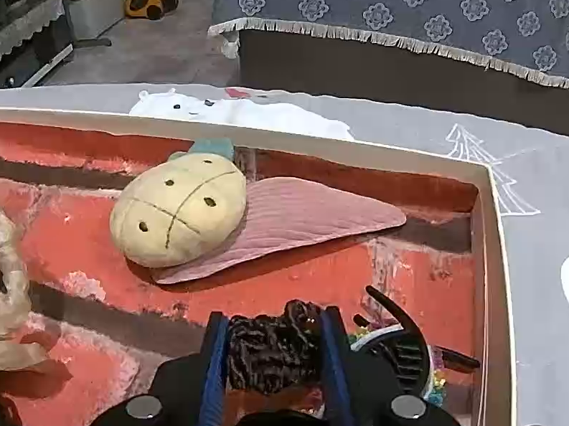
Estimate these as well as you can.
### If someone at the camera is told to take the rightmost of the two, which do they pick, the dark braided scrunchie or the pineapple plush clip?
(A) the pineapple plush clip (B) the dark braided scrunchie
(B)

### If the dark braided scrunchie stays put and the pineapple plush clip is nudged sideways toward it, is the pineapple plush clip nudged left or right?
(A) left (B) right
(B)

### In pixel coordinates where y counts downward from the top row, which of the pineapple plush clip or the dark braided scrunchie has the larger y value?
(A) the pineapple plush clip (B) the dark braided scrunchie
(B)

